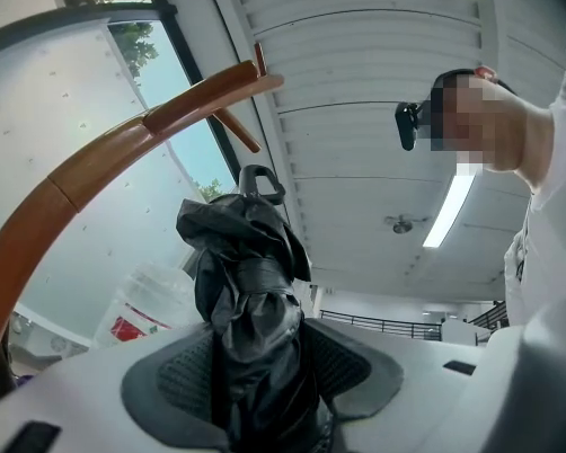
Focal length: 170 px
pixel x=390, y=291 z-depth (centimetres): 298.5
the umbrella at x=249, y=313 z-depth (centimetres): 8.4
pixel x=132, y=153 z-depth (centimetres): 8.8
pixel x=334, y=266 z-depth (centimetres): 289.3
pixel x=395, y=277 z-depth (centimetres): 266.3
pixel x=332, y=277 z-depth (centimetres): 308.6
